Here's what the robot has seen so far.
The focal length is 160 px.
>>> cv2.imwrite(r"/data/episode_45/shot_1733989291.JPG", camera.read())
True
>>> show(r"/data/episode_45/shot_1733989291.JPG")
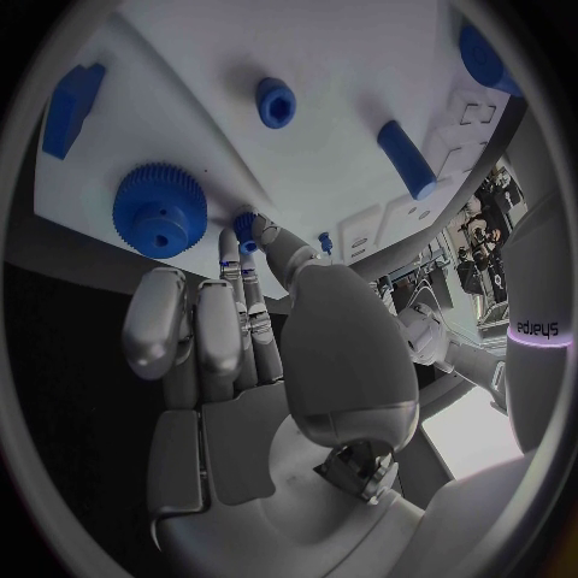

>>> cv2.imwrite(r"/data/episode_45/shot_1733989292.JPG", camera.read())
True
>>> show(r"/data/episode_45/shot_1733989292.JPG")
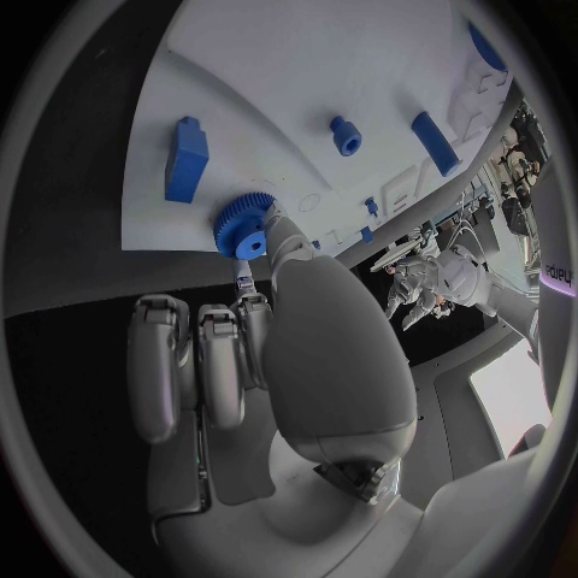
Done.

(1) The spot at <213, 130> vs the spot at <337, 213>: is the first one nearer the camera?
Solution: Yes.
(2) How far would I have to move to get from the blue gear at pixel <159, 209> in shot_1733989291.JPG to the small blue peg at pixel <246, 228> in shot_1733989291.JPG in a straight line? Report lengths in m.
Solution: 0.06 meters.
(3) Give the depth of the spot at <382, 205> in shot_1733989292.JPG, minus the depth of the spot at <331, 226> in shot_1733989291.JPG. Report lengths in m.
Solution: 0.04 meters.
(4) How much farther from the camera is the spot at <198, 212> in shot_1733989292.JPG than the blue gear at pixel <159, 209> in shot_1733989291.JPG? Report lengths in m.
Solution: 0.04 meters.
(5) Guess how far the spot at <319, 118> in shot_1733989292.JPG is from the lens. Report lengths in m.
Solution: 0.07 meters.
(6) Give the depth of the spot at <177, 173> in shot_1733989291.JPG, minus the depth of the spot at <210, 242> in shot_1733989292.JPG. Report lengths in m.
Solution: -0.08 meters.
